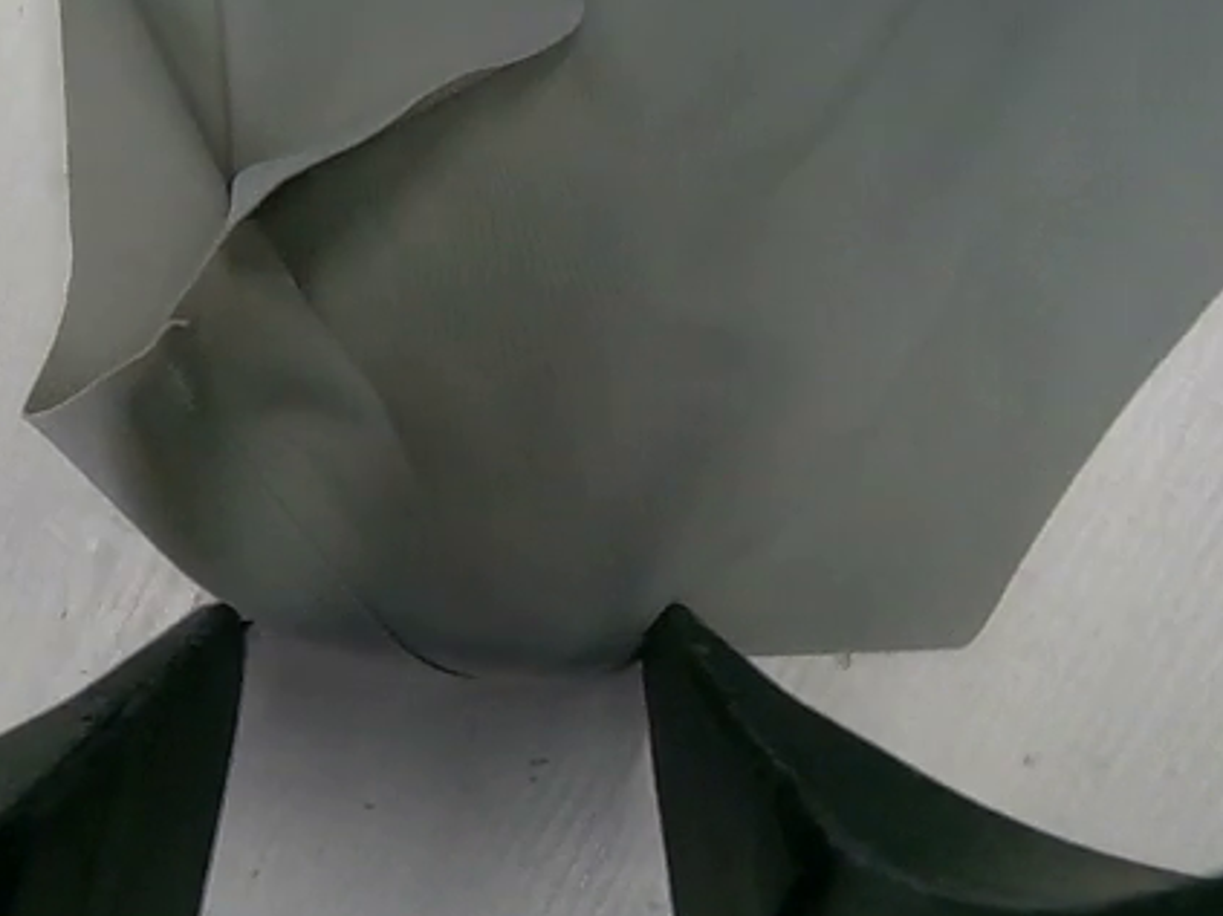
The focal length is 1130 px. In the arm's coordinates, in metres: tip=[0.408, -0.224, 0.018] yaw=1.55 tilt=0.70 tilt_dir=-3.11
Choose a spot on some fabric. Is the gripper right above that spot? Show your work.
Fabric: pixel (649, 169)
Where the gripper would land: (448, 621)
Offset right in the image ≈ 0.025 m
Offset up in the image ≈ 0.059 m
Image right, in the arm's axes = (cos(yaw), sin(yaw)) = (cos(1.55), sin(1.55)) = (0.021, 1.000)
Image up, in the arm's axes = (-sin(yaw), cos(yaw)) = (-1.000, 0.021)
Move = offset right * image right + offset up * image up = 0.025 * (0.021, 1.000) + 0.059 * (-1.000, 0.021) = (-0.058, 0.026) m
New position = tip + move = (0.408, -0.224) + (-0.058, 0.026) = (0.350, -0.198) m
Length of the move = sqrt((-0.058)^2 + 0.026^2) = 0.064 m
Lined up (within 0.02 m)? 0.064 >= 0.02, so no
